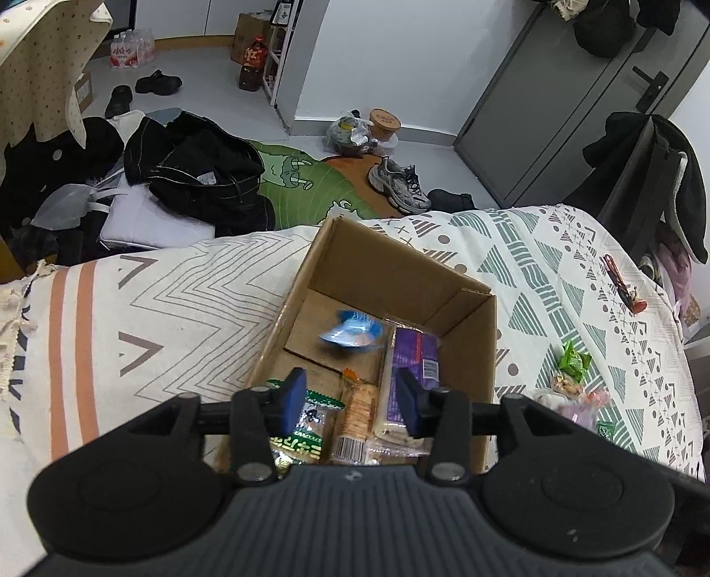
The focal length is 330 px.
Between the surface at (x=216, y=292) and the surface at (x=303, y=274), the one lying at greater depth is the surface at (x=216, y=292).
Subtracting the depth of the surface at (x=511, y=312) from that of the surface at (x=490, y=34) gives 61.5 cm.
The estimated depth of the surface at (x=420, y=239) from the camera is 40.0 cm.
